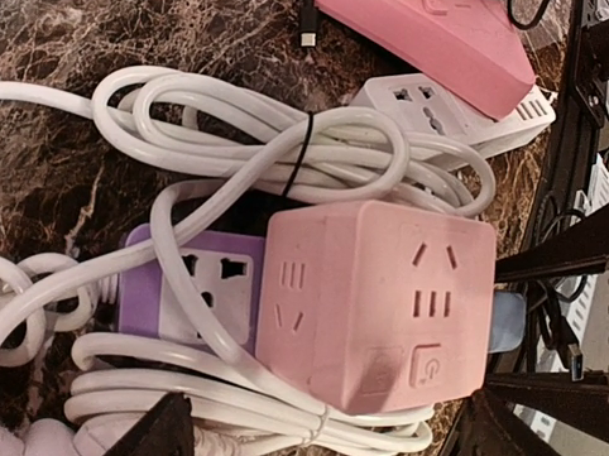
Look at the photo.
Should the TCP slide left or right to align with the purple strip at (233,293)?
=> Left.
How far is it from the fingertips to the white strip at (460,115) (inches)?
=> Roughly 6.8in.
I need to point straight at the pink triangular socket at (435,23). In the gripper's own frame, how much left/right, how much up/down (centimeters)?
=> 5.3cm to the right, then 8.0cm up.
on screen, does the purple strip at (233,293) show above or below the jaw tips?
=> Above.
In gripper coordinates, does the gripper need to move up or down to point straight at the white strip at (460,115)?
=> Up.
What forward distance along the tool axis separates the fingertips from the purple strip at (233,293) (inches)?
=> Roughly 2.4in.
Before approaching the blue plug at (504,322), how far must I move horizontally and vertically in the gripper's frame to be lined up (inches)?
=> 2.7in to the right, then 1.0in down.
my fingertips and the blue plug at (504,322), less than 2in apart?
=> Nope.
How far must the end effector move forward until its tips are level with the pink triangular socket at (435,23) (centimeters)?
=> Roughly 15.7cm.
